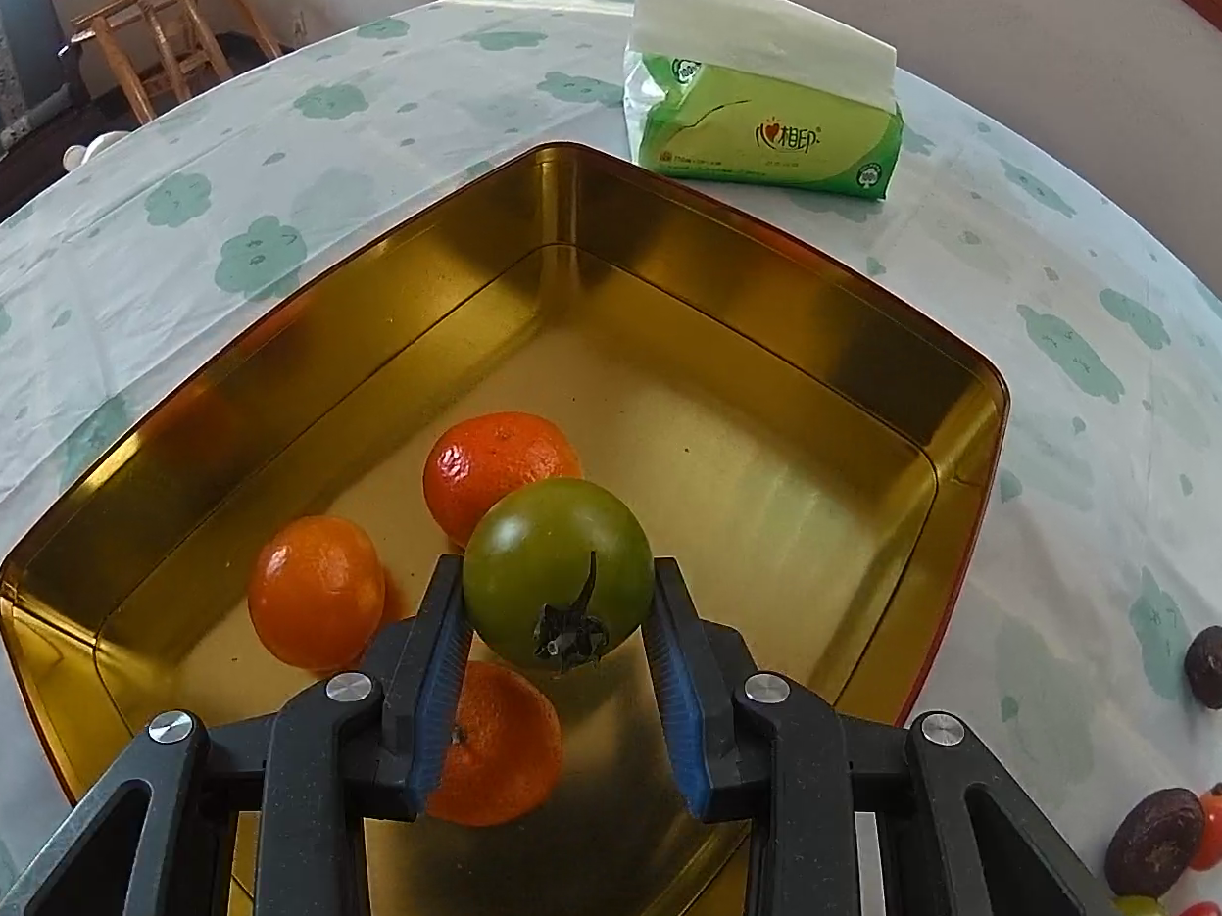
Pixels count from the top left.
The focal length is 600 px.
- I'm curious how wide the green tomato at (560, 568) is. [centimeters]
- 3.4 cm.
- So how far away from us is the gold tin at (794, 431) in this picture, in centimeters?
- 18.7 cm.
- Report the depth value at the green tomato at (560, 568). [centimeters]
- 9.8 cm.
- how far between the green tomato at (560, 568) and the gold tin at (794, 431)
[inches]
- 4.7 in.
